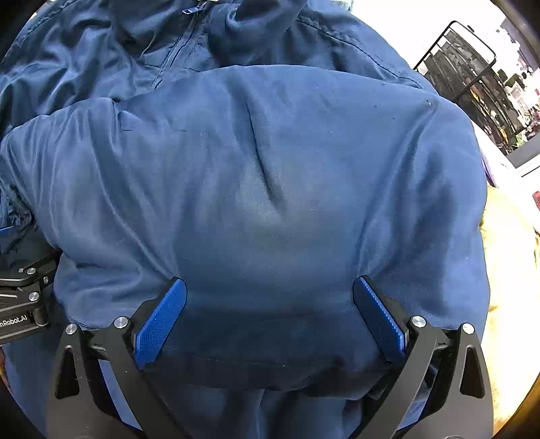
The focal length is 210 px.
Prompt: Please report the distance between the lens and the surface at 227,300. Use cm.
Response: 10.2 cm

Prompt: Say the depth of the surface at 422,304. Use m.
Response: 0.090 m

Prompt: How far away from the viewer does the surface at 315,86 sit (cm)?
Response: 10.1 cm

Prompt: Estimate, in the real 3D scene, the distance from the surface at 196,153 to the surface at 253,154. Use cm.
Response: 2.9 cm

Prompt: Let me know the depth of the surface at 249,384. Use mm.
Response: 87 mm

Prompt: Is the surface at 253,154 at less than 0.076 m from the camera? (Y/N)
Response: N

